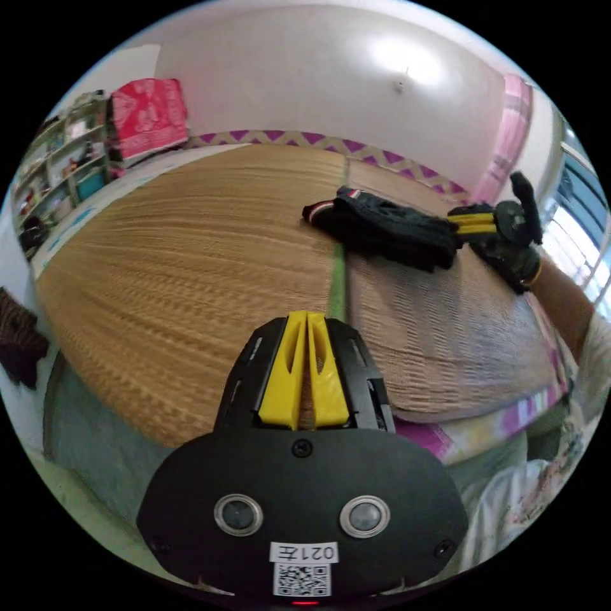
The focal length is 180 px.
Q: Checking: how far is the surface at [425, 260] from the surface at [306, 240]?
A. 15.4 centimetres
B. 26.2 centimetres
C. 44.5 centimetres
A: B.
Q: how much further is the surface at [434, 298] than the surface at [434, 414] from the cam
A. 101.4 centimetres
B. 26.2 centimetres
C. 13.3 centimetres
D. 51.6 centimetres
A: C.
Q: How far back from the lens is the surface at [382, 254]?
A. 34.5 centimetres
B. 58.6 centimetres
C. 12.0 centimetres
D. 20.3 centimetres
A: A.
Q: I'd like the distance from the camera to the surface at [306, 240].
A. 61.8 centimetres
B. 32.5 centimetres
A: B.
